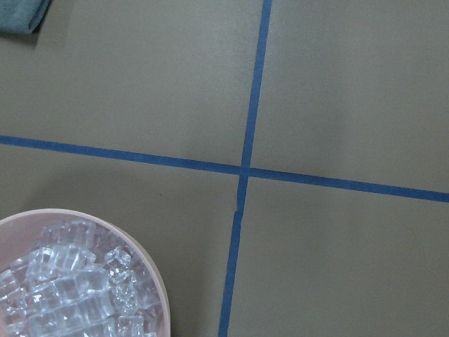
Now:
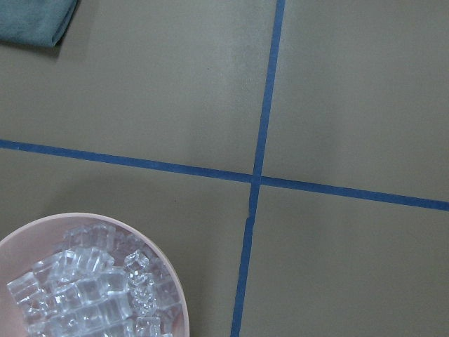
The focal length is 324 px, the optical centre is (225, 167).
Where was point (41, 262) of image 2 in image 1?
[19, 260]
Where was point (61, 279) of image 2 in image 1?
[39, 278]
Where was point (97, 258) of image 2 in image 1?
[76, 255]
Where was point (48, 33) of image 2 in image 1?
[24, 19]
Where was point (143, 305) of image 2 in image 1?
[125, 303]
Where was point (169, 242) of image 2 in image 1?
[154, 237]
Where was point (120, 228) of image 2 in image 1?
[98, 224]
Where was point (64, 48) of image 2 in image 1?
[42, 35]
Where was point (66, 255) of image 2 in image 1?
[43, 252]
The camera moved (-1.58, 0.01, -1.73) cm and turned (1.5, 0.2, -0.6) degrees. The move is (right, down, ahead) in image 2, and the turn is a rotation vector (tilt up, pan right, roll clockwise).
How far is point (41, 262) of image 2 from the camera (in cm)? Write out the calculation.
In image 1: (19, 260)
Lens distortion: small
Without the rotation = (19, 260) rotated by (-1.5, -0.2, 0.6) degrees = (15, 267)
Disparity in x = 15 - 41 = -26 px
Pixels from centre = 15 - 225 = -210 px
Depth = (focal length · move right - pixels from centre · move ahead) / disparity = (324 · (-1.58) - (-210) · (-1.73)) / (-26) = (-511.92 - 363.3) / (-26) = -875.22 / (-26) = 33.7 cm
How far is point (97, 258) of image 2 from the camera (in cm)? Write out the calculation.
In image 1: (76, 255)
Lens distortion: small
Without the rotation = (76, 255) rotated by (-1.5, -0.2, 0.6) degrees = (73, 263)
Disparity in x = 73 - 97 = -24 px
Pixels from centre = 73 - 225 = -152 px
Depth = (focal length · move right - pixels from centre · move ahead) / disparity = (324 · (-1.58) - (-152) · (-1.73)) / (-24) = (-511.92 - 262.96) / (-24) = -774.88 / (-24) = 32.3 cm
